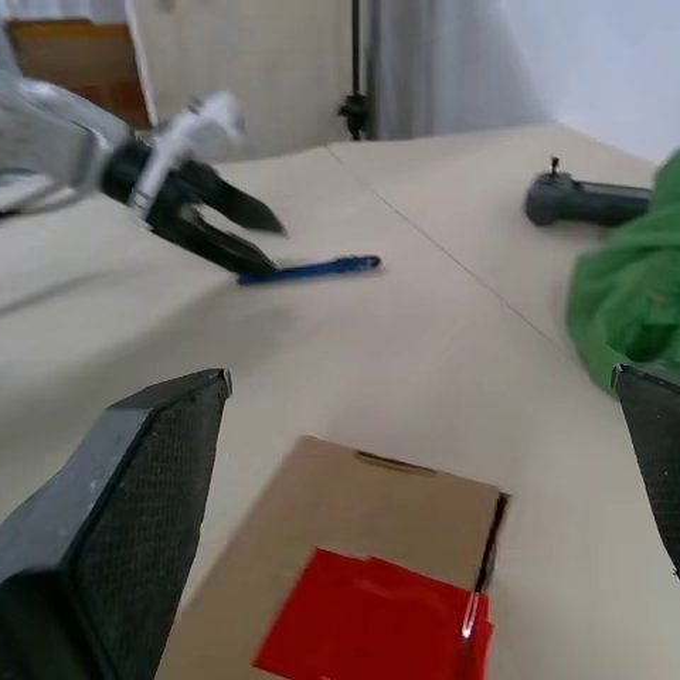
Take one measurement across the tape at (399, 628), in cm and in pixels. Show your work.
True size ~ 6.9 cm
Endpoints: (281, 610), (488, 643)
Size in the image = sqrt((488 - 281)**2 + (643 - 610)**2) = 210 px
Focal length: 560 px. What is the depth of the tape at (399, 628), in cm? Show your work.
Depth = focal length * true size / size in the image = 560 * 6.9 / 210 = 18.4 cm
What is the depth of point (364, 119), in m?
1.080
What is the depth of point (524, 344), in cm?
41.5
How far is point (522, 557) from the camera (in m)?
0.270
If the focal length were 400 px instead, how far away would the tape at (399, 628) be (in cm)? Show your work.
Depth = focal length * true size / size in the image = 400 * 6.9 / 210 = 13.1 cm
